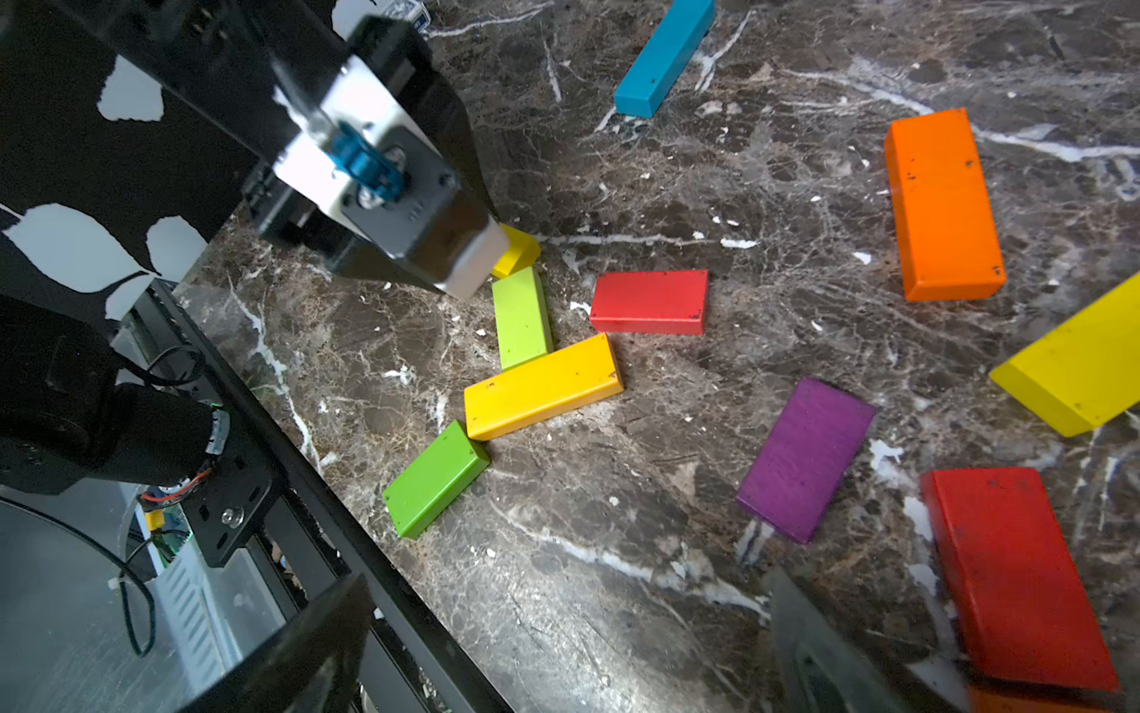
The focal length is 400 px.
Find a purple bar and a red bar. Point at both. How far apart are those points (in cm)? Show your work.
Purple bar: pixel (817, 434), depth ≈ 16.3 cm
Red bar: pixel (643, 303), depth ≈ 21.4 cm
Gap in the image plane ≈ 8.4 cm
Depth gap = 21.4 − 16.3 = 5.1 cm
Total distance = √(gap in the image plane² + depth gap²) = √(8.4² + 5.1²) = 9.8 cm
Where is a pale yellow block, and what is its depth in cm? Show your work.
Location: (572, 377)
Edges: (466, 415), (614, 361)
Apparent size = √((614 − 466)² + (415 − 361)²) = 158 px
True size ≈ 9.0 cm
Distance = focal length × true size / apparent size = 400 × 9.0 / 158 = 22.8 cm
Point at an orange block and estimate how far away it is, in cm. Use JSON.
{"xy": [944, 216], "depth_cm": 17.5}
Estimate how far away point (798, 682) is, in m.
0.082
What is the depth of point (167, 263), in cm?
49.8
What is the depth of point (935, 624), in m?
0.142
